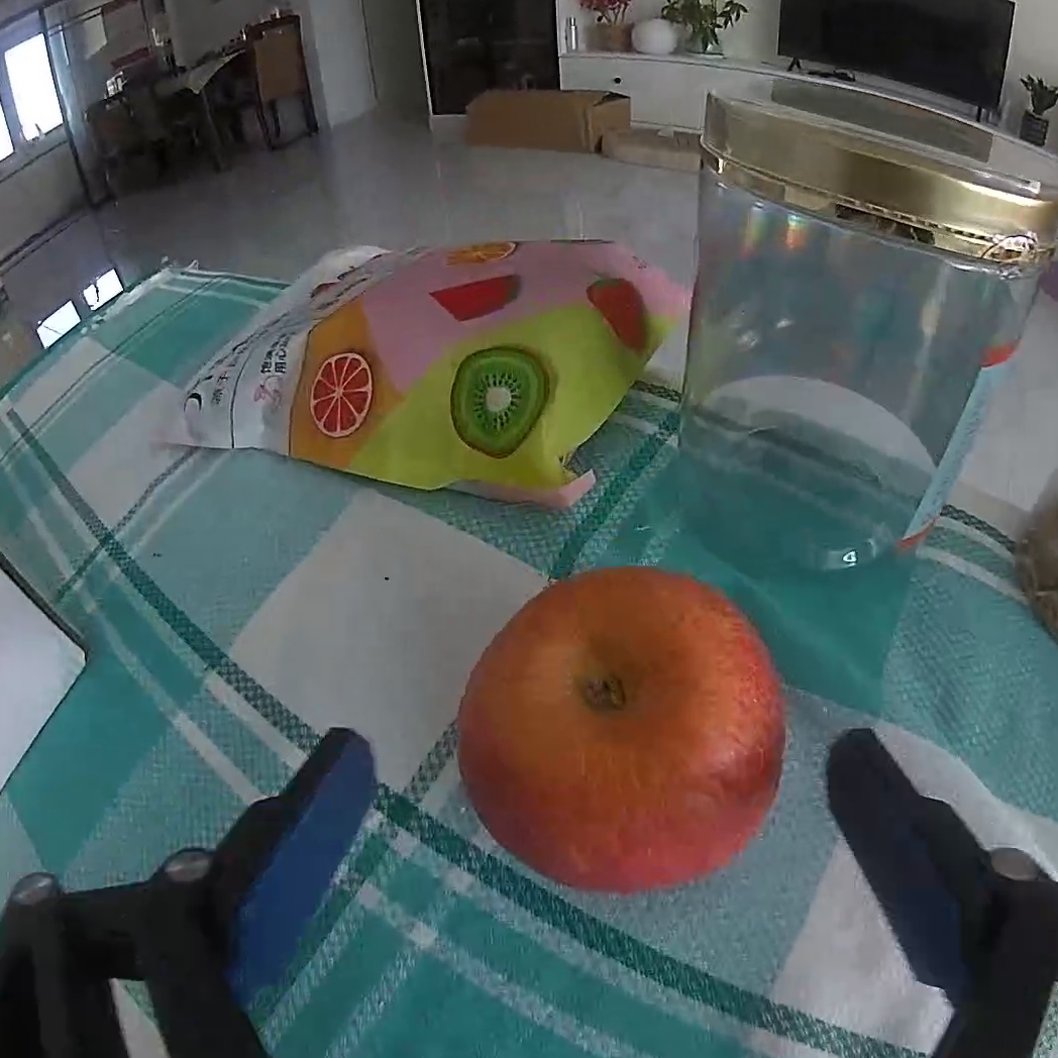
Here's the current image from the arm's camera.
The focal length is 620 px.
Is the box seen at x=512, y=119 supposed to come closer to the camera or go farther from the camera to get to the apple seen at x=624, y=711?
=> closer
Is the apple seen at x=624, y=711 too wide for the fingers, given they open to 140 mm? Answer yes or no.
=> no
Which way does the box seen at x=512, y=119 have to go in the picture to reach the apple seen at x=624, y=711? Up or down?
=> down
